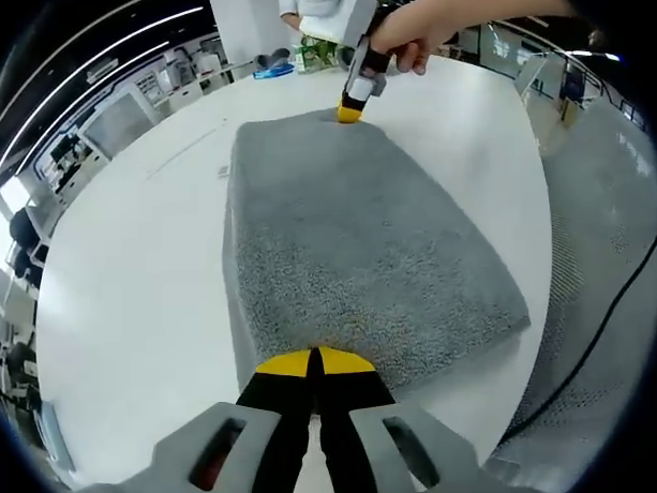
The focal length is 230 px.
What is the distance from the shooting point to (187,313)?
0.145 m

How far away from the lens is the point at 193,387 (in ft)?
0.363

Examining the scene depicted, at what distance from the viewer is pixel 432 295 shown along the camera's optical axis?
113 mm

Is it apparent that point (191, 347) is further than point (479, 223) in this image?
No

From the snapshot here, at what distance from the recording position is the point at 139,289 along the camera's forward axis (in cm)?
16.4

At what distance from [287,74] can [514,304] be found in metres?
0.933

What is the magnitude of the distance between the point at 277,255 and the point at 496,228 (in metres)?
0.180

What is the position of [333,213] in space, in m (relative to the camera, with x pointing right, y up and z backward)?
(0.004, 0.023, -0.158)

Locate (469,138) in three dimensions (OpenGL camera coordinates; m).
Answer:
(0.202, 0.153, -0.251)

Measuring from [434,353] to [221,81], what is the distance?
432.1 cm

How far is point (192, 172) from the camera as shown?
11.00 inches

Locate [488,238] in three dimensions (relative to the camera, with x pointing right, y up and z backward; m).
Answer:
(0.131, 0.007, -0.153)

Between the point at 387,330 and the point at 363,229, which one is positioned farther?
the point at 363,229

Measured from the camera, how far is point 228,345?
0.422 ft

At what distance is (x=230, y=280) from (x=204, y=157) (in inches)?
10.05

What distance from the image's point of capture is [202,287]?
0.519ft

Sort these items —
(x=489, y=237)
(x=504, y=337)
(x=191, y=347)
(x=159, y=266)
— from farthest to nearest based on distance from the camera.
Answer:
(x=159, y=266) > (x=489, y=237) > (x=191, y=347) > (x=504, y=337)

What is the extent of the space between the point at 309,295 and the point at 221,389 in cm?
8.5

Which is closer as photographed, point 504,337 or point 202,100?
point 504,337

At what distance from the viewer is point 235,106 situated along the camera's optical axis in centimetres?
47.3

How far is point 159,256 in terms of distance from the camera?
7.32 inches

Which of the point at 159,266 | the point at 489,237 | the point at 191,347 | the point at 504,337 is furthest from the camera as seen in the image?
the point at 159,266

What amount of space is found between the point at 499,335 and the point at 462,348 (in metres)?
0.026
